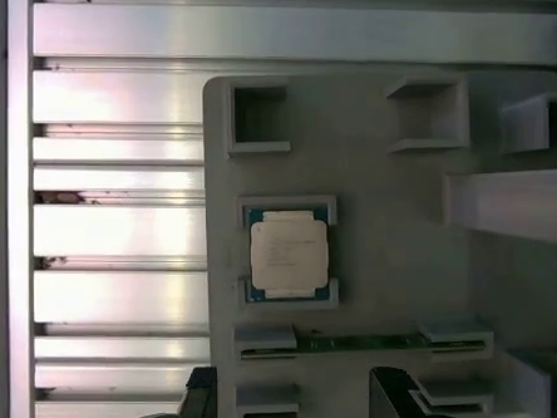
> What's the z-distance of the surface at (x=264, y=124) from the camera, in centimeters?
roughly 28.9cm
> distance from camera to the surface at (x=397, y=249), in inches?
roughly 11.7in
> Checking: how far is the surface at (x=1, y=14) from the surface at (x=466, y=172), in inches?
roughly 11.5in
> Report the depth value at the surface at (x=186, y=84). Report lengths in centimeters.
roughly 29.2cm
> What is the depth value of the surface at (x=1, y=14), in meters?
roughly 0.285m
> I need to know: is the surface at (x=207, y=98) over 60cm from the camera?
no
